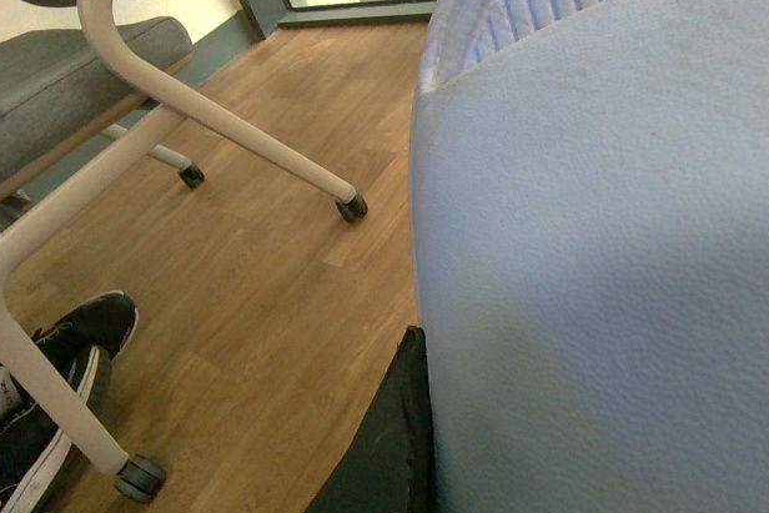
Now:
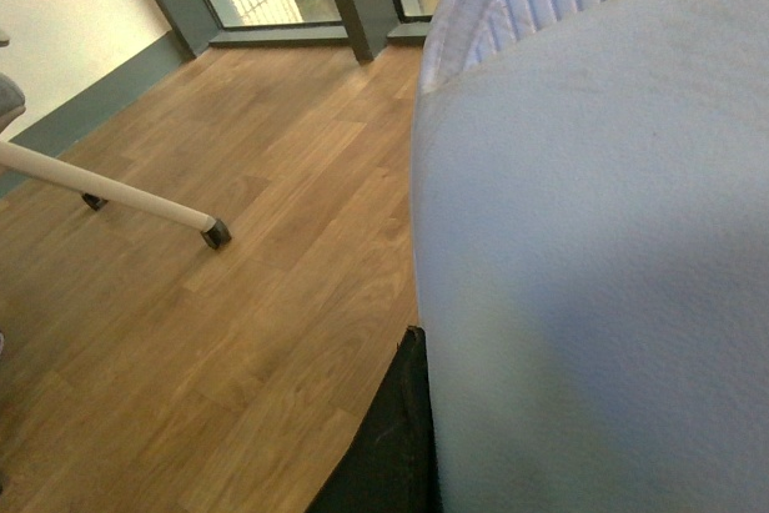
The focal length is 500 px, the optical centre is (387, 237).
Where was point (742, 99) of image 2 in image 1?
moved
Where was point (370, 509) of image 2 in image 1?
on the gripper
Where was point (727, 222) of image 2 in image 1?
moved
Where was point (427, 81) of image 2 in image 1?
on the gripper
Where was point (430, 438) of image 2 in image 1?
on the gripper
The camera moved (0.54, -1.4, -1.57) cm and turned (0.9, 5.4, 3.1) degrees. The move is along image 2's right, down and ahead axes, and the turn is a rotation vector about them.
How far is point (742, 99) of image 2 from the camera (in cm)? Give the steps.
In image 1: it moved, so can't triangulate
Depth by eye ≈ 7.5 cm
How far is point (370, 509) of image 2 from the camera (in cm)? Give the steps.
In image 1: it moves with the camera, so can't triangulate
Depth by eye ≈ 5.8 cm
